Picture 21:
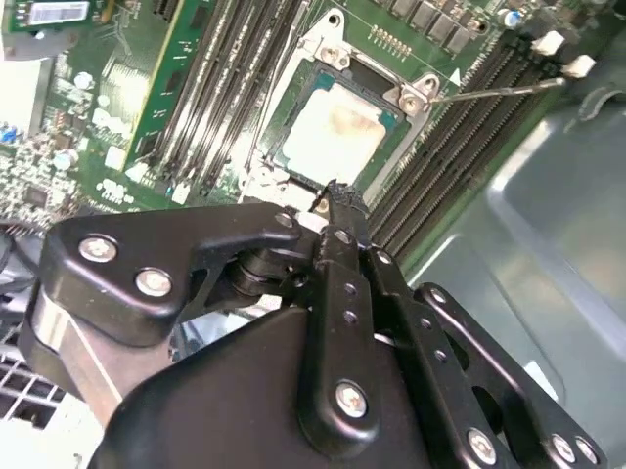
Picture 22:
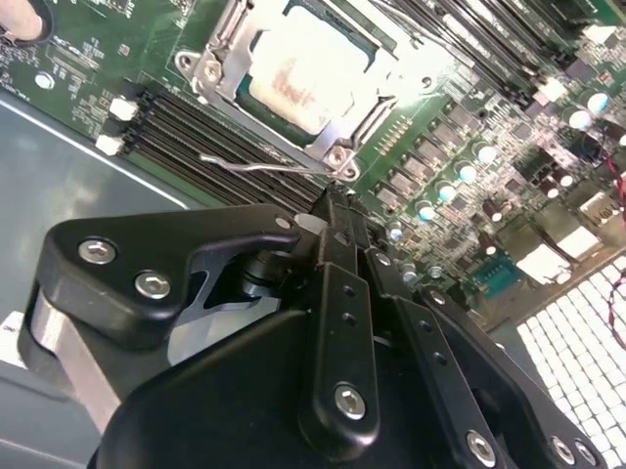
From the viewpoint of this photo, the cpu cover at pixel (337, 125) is 18.0cm away.
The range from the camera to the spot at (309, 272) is 10.8cm.
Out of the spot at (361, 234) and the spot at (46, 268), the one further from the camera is the spot at (361, 234).
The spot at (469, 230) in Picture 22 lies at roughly 21.7cm from the camera.
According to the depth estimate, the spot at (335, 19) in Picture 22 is 15.9cm from the camera.
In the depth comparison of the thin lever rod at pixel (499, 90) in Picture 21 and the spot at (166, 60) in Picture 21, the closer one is the spot at (166, 60) in Picture 21.
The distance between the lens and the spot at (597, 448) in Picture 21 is 8.6cm.
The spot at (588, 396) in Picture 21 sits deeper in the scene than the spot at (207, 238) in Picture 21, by 4.1cm.
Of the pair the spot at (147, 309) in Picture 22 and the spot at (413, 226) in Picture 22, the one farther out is the spot at (413, 226) in Picture 22.
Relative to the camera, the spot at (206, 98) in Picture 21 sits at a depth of 19.1cm.
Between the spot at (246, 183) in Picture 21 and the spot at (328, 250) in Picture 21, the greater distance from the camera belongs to the spot at (246, 183) in Picture 21.
